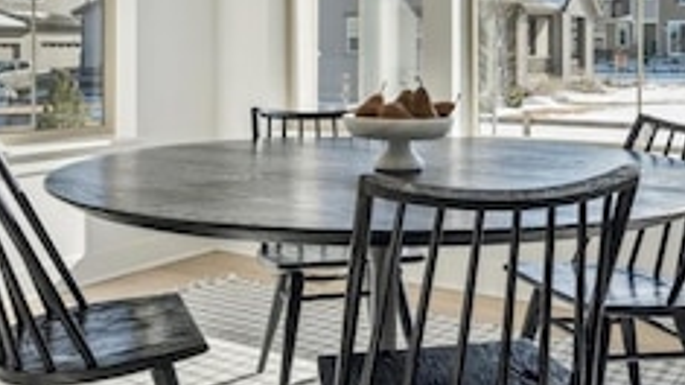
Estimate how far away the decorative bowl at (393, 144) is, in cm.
218.2
